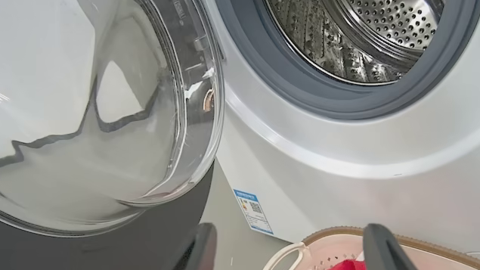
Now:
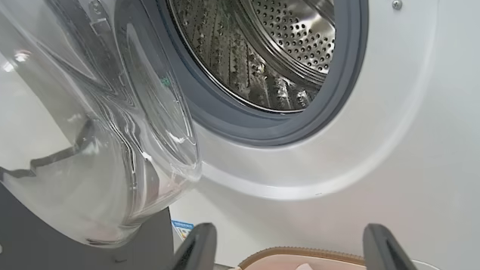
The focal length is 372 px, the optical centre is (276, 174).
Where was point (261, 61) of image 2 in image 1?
[338, 31]
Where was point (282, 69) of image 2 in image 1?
[358, 40]
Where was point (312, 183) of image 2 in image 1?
[391, 162]
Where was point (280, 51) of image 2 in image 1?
[358, 20]
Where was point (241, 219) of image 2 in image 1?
[306, 196]
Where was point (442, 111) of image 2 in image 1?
out of view
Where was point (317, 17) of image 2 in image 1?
out of view
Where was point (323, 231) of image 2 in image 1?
[395, 214]
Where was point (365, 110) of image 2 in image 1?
[466, 87]
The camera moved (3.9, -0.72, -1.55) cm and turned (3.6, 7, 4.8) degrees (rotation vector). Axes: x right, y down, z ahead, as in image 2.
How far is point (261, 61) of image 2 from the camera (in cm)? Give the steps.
Same point in image 1: (338, 31)
Lens distortion: small
Corrected for the turn = (338, 31) rotated by (-3.6, -7, -4.8) degrees = (280, 56)
Shift in x = 280 - 261 = 19 px
Pixels from centre = 280 - 276 = 4 px
Depth = (focal length * move right - pixels from centre * move ahead) / shift = (372 * 3.9 - 4 * (-1.55)) / 19 = (1450.8 - (-6.2)) / 19 = 1457 / 19 = 76.7 cm
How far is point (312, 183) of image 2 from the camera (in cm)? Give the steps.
Same point in image 1: (391, 162)
Lens distortion: small
Corrected for the turn = (391, 162) rotated by (-3.6, -7, -4.8) degrees = (342, 178)
Shift in x = 342 - 312 = 30 px
Pixels from centre = 342 - 276 = 66 px
Depth = (focal length * move right - pixels from centre * move ahead) / shift = (372 * 3.9 - 66 * (-1.55)) / 30 = (1450.8 - (-102.3)) / 30 = 1553.1 / 30 = 51.8 cm
